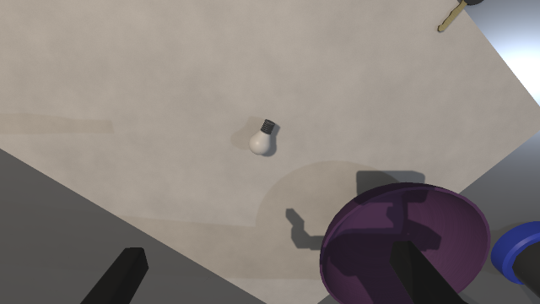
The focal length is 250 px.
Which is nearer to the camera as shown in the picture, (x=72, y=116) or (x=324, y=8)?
(x=324, y=8)

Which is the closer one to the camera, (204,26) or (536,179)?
(204,26)

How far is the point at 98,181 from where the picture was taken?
0.950 feet

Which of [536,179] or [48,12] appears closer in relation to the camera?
[48,12]

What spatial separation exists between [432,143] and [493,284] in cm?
25.8

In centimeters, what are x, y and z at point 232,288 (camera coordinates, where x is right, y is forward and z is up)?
(-5.4, 35.6, -19.6)

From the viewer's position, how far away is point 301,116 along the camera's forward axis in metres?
0.26

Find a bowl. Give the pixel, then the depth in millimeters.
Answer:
(396, 219), 307 millimeters

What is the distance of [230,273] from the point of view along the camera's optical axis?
34.4cm

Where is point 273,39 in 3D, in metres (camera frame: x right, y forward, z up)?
(0.004, 0.235, 0.107)

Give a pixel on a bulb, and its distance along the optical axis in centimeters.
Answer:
(261, 138), 25.0 centimeters

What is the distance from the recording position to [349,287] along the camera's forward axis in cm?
30.3

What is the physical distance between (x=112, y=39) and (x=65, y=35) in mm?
44

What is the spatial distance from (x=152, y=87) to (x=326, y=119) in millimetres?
182

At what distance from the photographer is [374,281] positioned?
0.32 meters

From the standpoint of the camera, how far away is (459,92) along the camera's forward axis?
254 millimetres

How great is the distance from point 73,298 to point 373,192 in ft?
1.45

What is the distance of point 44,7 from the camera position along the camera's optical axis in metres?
0.22

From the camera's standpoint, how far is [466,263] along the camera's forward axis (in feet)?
0.91
